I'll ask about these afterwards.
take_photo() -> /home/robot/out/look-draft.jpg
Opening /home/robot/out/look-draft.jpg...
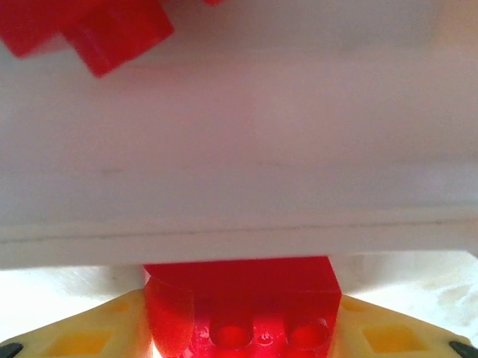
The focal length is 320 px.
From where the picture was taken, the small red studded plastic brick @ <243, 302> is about 0.070 metres away.
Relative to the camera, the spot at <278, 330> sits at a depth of 0.072 metres.
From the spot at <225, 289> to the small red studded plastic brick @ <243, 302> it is 0.005 metres.
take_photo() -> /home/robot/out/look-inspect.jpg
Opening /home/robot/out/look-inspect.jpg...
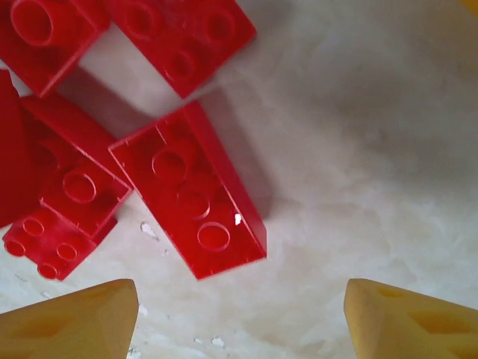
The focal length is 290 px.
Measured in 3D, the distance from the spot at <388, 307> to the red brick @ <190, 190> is 0.070 metres.
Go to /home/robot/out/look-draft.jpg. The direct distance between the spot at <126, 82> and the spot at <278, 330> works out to 0.062 metres.
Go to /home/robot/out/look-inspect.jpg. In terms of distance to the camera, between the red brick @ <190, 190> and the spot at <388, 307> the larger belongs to the red brick @ <190, 190>.
